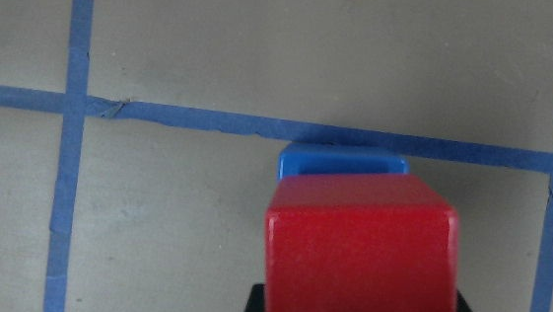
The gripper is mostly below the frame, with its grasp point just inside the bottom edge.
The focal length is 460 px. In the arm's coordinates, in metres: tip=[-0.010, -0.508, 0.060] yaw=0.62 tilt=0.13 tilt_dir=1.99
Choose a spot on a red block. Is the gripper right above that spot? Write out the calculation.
Red block: pixel (360, 270)
Going straight down, the gripper lands at: (351, 306)
Offset right in the picture ≈ -0.001 m
Offset up in the picture ≈ 0.024 m
Picture right, in the arm's axes = (cos(yaw), sin(yaw)) = (cos(0.62), sin(0.62)) = (0.814, 0.581)
Picture up, in the arm's axes = (-sin(yaw), cos(yaw)) = (-0.581, 0.814)
Move = offset right * picture right + offset up * picture up = -0.001 * (0.814, 0.581) + 0.024 * (-0.581, 0.814) = (-0.015, 0.019) m
Goal = tip + move = (-0.010, -0.508) + (-0.015, 0.019) = (-0.025, -0.489) m
Length of the move = sqrt((-0.015)^2 + 0.019^2) = 0.024 m
Lined up (within 0.02 m)? 0.024 >= 0.02, so no
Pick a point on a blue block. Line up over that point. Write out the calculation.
Blue block: pixel (341, 161)
Going straight down, the gripper lands at: (351, 306)
Offset right in the picture ≈ -0.001 m
Offset up in the picture ≈ 0.050 m
Picture right, in the arm's axes = (cos(yaw), sin(yaw)) = (cos(0.62), sin(0.62)) = (0.814, 0.581)
Picture up, in the arm's axes = (-sin(yaw), cos(yaw)) = (-0.581, 0.814)
Move = offset right * picture right + offset up * picture up = -0.001 * (0.814, 0.581) + 0.050 * (-0.581, 0.814) = (-0.030, 0.040) m
Goal = tip + move = (-0.010, -0.508) + (-0.030, 0.040) = (-0.040, -0.468) m
Length of the move = sqrt((-0.030)^2 + 0.040^2) = 0.050 m
Lined up before the move (within 0.02 m)? 0.050 >= 0.02, so no
